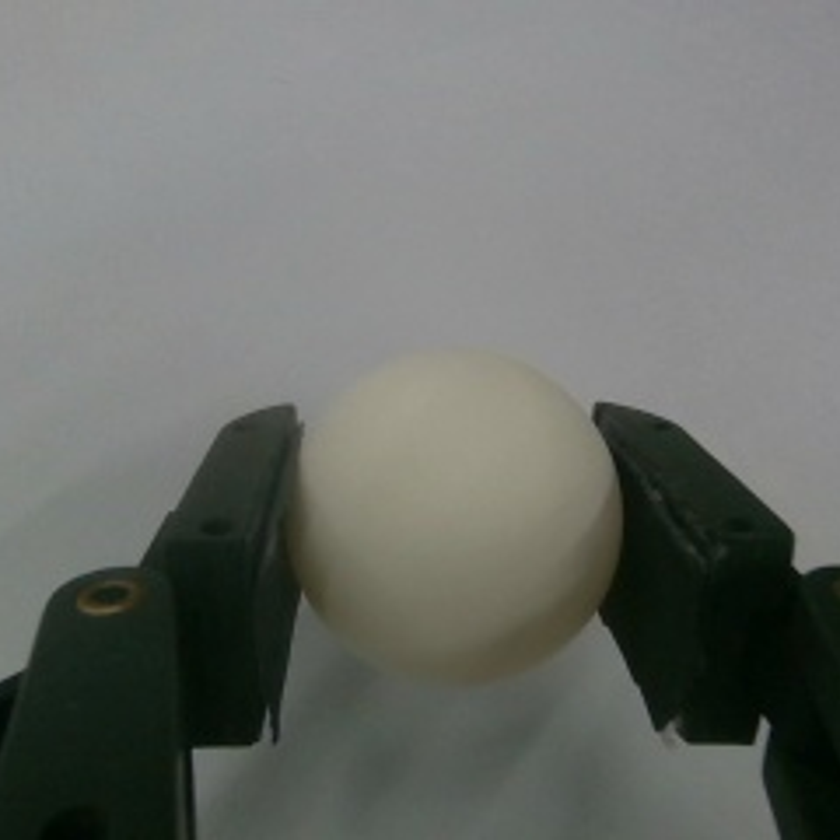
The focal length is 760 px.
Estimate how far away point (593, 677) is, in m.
0.126
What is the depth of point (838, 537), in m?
0.146
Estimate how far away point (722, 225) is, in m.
0.190
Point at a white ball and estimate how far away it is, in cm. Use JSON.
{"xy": [456, 516], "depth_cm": 6.6}
